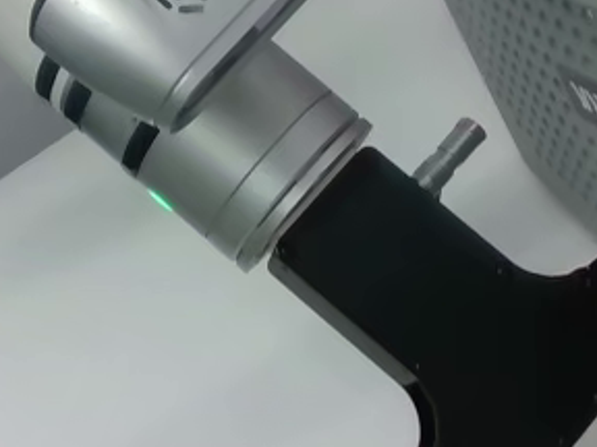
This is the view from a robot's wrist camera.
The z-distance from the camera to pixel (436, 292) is 338 millimeters.
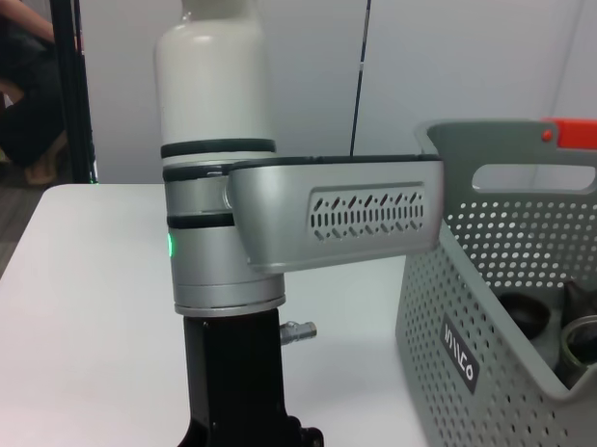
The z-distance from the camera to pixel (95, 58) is 799 millimeters.
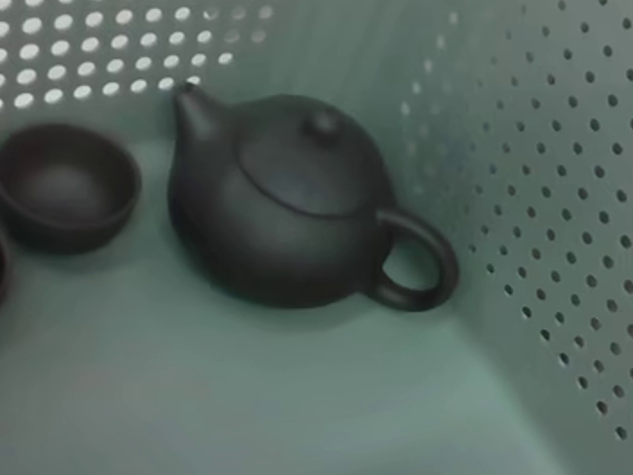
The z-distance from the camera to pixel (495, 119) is 365 millimeters.
